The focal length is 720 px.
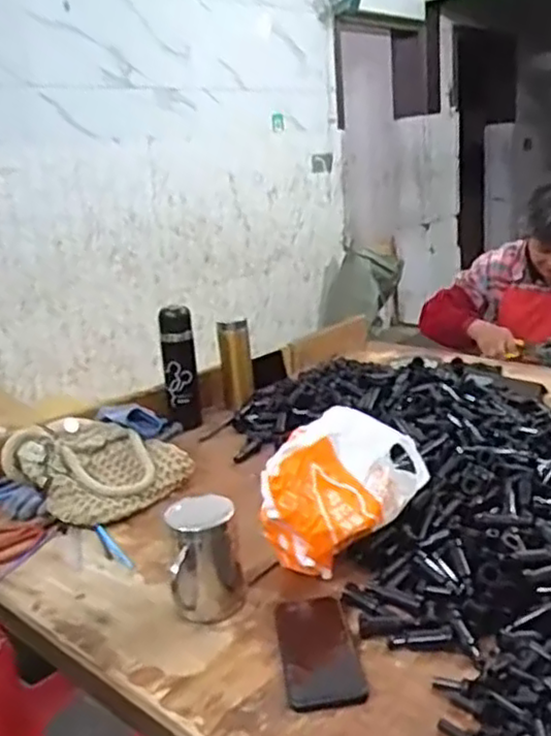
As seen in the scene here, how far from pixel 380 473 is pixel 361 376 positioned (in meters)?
0.486

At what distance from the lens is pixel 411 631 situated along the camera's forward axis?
740 mm

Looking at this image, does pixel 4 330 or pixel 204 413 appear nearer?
pixel 204 413

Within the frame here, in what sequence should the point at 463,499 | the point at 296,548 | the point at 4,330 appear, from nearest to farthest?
the point at 296,548, the point at 463,499, the point at 4,330

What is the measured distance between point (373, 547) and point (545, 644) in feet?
0.775

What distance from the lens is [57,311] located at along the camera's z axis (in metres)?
2.666

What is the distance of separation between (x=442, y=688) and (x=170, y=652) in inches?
10.87

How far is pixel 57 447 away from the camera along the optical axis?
1077 millimetres

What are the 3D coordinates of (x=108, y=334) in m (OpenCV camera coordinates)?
(-0.657, -0.130, 2.839)

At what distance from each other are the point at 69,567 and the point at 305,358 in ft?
2.698

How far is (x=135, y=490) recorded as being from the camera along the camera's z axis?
1053 millimetres

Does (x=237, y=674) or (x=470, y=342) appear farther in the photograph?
(x=470, y=342)

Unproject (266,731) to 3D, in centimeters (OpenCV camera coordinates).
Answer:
(-0.8, 32.4, 64.3)

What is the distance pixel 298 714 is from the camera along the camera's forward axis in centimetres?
65.4

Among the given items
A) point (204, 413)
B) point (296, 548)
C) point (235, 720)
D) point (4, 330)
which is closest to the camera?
point (235, 720)

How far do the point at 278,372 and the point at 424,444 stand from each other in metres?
0.563

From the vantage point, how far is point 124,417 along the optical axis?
1182mm

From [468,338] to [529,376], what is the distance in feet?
1.212

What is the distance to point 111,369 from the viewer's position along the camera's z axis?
2892 millimetres

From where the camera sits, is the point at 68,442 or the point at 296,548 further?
the point at 68,442

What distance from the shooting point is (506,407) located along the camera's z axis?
1.197 m

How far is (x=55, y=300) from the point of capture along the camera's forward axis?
266.0 cm

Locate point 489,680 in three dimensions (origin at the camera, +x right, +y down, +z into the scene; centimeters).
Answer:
(19.3, 28.2, 64.6)
